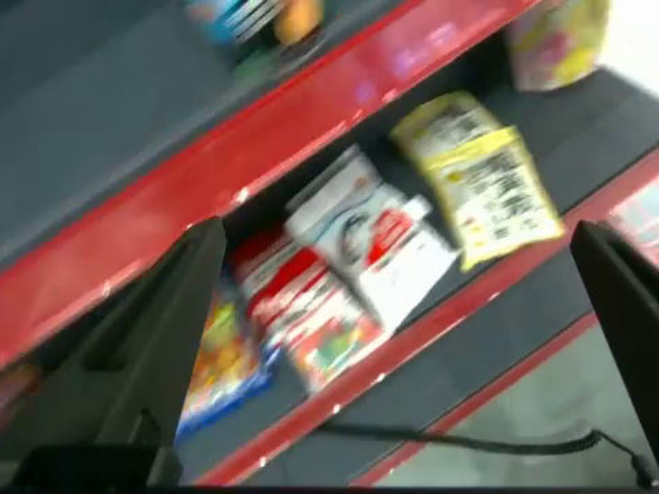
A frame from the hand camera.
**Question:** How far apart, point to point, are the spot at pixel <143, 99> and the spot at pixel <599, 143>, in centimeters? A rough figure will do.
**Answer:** 60 cm

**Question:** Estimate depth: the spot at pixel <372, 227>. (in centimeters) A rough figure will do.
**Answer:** 62 cm

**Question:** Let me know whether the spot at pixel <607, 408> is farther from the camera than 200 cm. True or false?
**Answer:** false

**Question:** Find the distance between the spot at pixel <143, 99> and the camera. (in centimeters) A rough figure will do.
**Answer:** 28 cm

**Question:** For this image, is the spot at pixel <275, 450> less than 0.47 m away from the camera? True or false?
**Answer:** false

